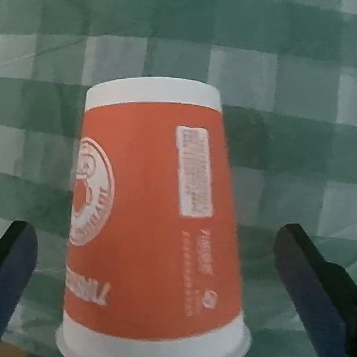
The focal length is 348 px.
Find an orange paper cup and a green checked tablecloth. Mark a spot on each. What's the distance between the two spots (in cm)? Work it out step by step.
Orange paper cup: at (153, 223), depth ≈ 11.5 cm
Green checked tablecloth: at (282, 26), depth ≈ 16.6 cm
Offset in the image plane ≈ 11.0 cm
Depth offset = 16.6 - 11.5 = 5.1 cm
Distance = sqrt(offset in the image plane^2 + depth offset^2) = sqrt(11.0^2 + 5.1^2) = 12.1 cm
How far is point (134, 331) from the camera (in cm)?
10.7
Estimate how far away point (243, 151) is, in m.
0.173
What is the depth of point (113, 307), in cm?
11.1
